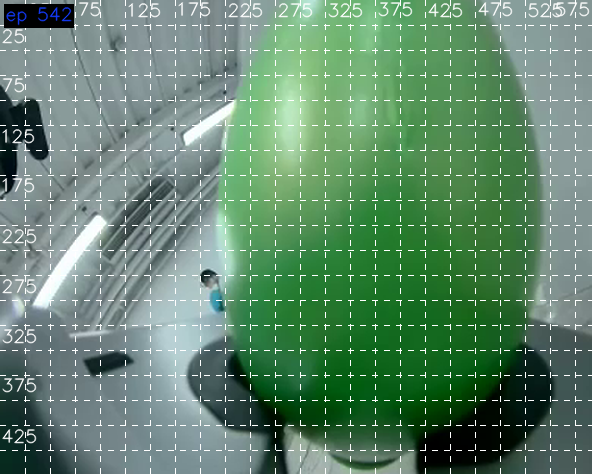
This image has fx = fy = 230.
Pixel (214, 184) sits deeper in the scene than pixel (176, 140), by 0.72 metres.
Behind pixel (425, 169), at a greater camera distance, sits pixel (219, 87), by 2.73 metres.
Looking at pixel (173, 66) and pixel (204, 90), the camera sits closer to pixel (173, 66).
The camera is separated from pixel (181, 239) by 3.60 metres.
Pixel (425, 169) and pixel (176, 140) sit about 3.64 metres from each other.
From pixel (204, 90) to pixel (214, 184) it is 1.47 metres.
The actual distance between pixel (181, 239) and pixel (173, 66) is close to 2.37 metres.
